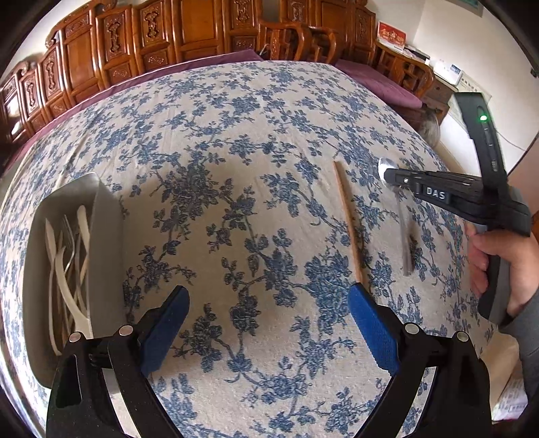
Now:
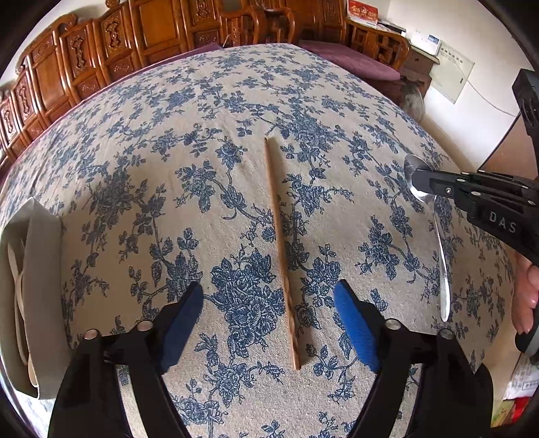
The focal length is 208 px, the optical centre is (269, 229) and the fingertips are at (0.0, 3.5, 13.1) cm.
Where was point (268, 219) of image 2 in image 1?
[344, 229]
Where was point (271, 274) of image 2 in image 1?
[349, 270]
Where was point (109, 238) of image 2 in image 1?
[194, 228]
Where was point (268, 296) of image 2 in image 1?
[347, 286]
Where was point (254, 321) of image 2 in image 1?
[337, 305]
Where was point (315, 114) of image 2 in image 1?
[366, 144]
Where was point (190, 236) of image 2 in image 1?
[283, 235]
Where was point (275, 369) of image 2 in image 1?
[350, 343]
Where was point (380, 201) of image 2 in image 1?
[415, 224]
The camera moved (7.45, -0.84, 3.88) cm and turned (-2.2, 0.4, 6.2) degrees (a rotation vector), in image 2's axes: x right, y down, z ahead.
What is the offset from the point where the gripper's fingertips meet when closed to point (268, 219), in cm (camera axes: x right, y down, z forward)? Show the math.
Match in image 1: (344, 229)
Lens distortion: small
With the camera's turn undone = (344, 229) rotated by (2.2, -0.4, -6.2) degrees = (342, 213)
Parallax in x = 342 - 268 = 74 px
Pixels from centre = 342 - 269 = 73 px
Depth = (focal length * move right - pixels from centre * move ahead) / parallax = (208 * 7.45 - 73 * 3.88) / 74 = (1549.6 - 283.24) / 74 = 1266.36 / 74 = 17.1 cm
Right of the camera = (x - centre x) * depth / focal length = (268 - 269) * 17.1 / 208 = -0.1 cm
Down from the camera = (y - centre y) * depth / focal length = (219 - 229) * 17.1 / 208 = -0.8 cm
From the fingertips = (right, down, depth) - fingertips = (-0.1, -0.8, 17.1) - (0.0, 3.5, 13.1) = (-0.1, -4.3, 4.0) cm
Would the fingertips close on that exact spot? no
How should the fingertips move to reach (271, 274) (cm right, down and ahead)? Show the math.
Match in image 1: (349, 270)
Lens distortion: too large to triangulate
Depth ≈ 14.4 cm
Right of the camera = (x - centre x) * depth / focal length = (271 - 269) * 14.4 / 208 = 0.1 cm
Down from the camera = (y - centre y) * depth / focal length = (274 - 229) * 14.4 / 208 = 3.1 cm
From the fingertips = (right, down, depth) - fingertips = (0.1, 3.1, 14.4) - (0.0, 3.5, 13.1) = (0.1, -0.4, 1.3) cm
Would the fingertips close on that exact spot? maybe
